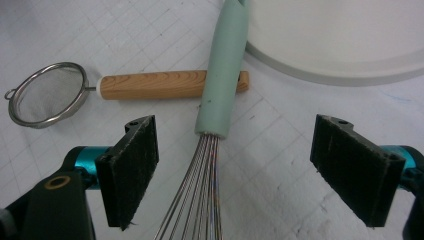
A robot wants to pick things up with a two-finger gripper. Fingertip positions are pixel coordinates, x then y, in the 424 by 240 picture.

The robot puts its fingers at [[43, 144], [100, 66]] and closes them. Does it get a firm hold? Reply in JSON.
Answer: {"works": true}

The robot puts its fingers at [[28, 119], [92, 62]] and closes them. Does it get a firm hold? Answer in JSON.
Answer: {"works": true}

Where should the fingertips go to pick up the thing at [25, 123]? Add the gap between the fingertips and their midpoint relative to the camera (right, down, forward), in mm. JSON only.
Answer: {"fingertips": [[38, 141], [88, 58]], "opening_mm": 90, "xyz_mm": [-141, -20, 205]}

